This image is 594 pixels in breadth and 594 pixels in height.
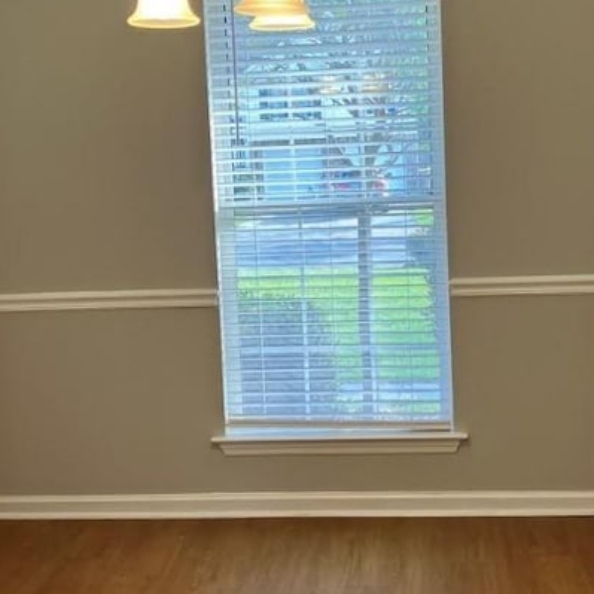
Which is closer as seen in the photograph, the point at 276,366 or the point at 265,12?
the point at 265,12

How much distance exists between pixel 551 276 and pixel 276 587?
4.68 ft

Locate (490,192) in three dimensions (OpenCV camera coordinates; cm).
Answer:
(70, -38, 327)

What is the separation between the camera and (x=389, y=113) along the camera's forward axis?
3277 mm

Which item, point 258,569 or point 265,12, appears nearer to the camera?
point 265,12

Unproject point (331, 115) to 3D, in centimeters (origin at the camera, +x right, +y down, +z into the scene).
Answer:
(12, -66, 330)

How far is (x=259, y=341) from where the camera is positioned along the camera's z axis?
3493 millimetres

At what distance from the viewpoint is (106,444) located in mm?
3634

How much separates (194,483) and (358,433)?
661mm

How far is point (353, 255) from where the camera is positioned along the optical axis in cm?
339

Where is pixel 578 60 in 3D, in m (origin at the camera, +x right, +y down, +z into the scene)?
(0.99, -0.83, 3.14)

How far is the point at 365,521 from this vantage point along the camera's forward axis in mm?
3459

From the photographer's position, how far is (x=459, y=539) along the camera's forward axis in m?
3.27

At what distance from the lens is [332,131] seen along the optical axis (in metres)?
3.31

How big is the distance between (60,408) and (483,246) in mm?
1730

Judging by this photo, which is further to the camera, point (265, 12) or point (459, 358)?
point (459, 358)

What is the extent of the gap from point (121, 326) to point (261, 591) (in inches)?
44.7

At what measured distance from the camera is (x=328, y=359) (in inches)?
136

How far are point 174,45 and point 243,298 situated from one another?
3.17 feet

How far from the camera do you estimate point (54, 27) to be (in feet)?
11.1

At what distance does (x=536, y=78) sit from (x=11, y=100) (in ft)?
6.37
